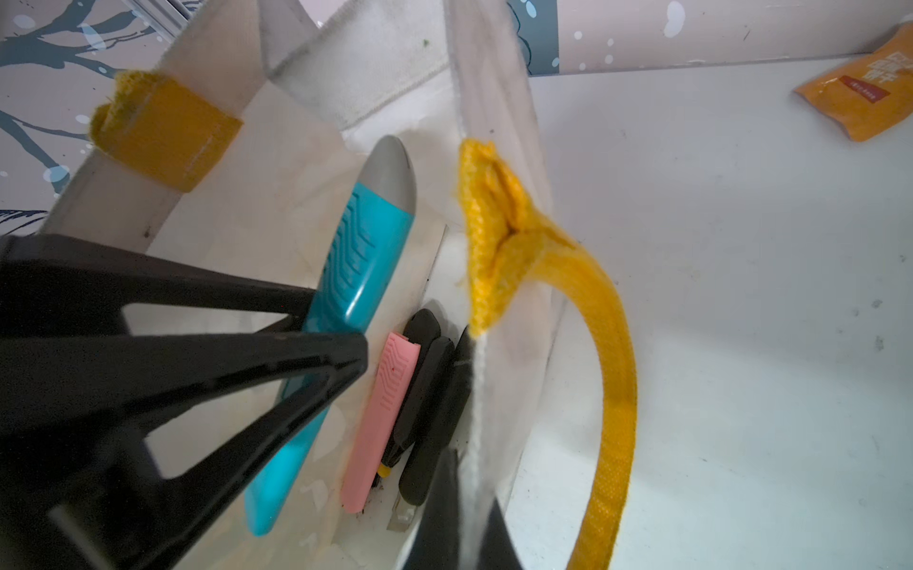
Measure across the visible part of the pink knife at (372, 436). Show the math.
Physical size: about 13.9 cm
Edge pixels: (347, 512), (405, 338)
Size in the image = sqrt((405 - 347)^2 + (512 - 338)^2) = 183 px
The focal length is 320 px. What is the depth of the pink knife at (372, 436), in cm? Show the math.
Depth = focal length * physical size / size in the image = 320 * 13.9 / 183 = 24.3 cm
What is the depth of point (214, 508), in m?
0.08
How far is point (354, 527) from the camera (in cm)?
27.3
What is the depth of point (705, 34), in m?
0.32
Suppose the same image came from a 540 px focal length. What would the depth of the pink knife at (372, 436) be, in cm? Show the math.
Depth = focal length * physical size / size in the image = 540 * 13.9 / 183 = 41.0 cm
